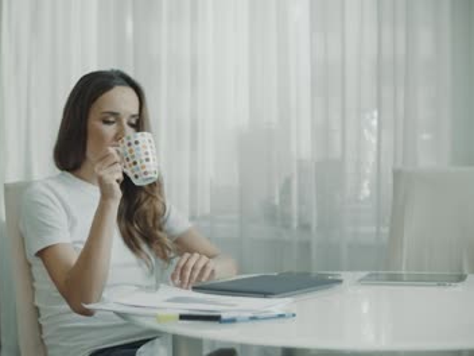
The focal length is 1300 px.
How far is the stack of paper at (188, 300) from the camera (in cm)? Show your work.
Edge pixels: (84, 305), (291, 305)
Physical size ≈ 36.7 cm
Apparent size = 291 − 84 = 207 px
Depth = focal length × physical size ÷ apparent size = 1300 × 36.7 ÷ 207 = 230.5 cm
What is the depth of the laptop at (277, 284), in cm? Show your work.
Edge pixels: (197, 284), (338, 284)
Physical size ≈ 26.6 cm
Apparent size = 338 − 197 = 141 px
Depth = focal length × physical size ÷ apparent size = 1300 × 26.6 ÷ 141 = 245.2 cm
